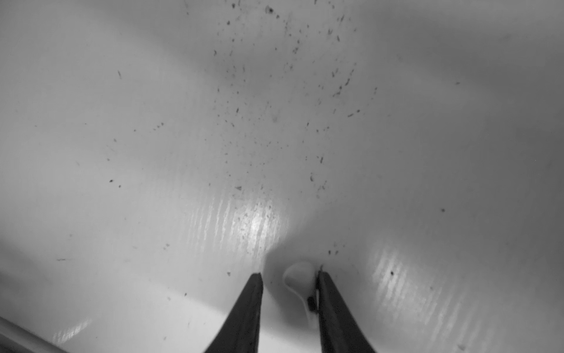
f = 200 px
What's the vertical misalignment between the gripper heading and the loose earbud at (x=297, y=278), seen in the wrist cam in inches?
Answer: up: 0.1 in
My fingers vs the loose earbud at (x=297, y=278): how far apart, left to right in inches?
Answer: right: 0.2 in
